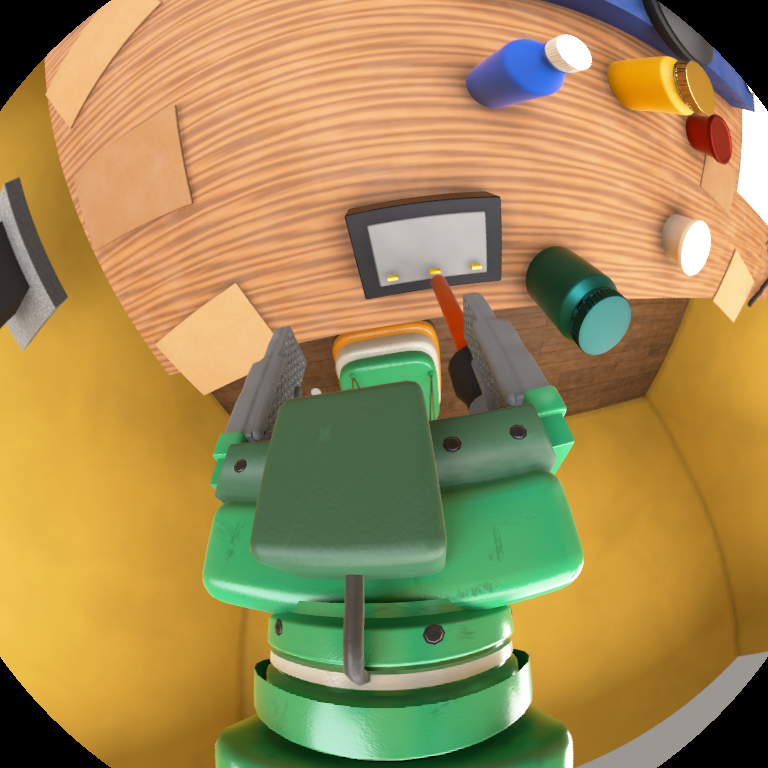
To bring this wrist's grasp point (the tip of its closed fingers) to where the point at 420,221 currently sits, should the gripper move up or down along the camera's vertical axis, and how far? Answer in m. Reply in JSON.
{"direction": "up", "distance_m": 0.128}

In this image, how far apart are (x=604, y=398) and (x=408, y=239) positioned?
218.7cm

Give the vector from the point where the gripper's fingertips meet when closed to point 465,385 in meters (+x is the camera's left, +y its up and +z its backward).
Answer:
(-0.049, -0.031, -0.002)

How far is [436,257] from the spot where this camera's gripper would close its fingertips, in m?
0.165

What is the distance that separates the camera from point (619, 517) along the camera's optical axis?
1189mm

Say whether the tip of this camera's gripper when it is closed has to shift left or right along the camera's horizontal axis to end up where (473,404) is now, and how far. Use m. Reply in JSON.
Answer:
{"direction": "right", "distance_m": 0.052}

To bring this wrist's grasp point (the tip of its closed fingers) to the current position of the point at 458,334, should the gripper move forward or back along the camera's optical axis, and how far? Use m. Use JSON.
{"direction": "forward", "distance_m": 0.038}

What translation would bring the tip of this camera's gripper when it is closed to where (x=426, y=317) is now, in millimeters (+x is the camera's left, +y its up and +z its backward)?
(-62, 62, -228)

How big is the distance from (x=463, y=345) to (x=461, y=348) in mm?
17

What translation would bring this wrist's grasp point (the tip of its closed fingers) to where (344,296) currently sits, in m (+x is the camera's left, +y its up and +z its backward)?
(0.049, 0.084, -0.201)

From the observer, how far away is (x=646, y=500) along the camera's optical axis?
1.180 m

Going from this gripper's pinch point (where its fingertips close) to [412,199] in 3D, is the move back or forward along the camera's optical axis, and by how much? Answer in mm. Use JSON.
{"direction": "forward", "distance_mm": 98}

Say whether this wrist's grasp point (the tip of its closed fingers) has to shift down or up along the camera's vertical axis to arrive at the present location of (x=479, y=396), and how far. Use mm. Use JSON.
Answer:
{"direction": "down", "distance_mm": 37}

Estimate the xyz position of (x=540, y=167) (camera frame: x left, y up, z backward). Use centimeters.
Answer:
(-18.4, 25.5, -23.0)

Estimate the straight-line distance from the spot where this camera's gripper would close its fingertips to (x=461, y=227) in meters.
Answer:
0.176

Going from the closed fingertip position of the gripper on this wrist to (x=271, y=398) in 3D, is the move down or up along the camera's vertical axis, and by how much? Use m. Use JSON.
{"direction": "down", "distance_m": 0.037}

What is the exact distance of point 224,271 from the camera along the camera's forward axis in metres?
0.315

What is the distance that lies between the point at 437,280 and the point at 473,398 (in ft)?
0.501

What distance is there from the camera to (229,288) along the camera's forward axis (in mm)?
328

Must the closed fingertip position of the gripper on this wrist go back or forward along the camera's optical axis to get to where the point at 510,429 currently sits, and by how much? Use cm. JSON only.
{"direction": "back", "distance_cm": 8.7}
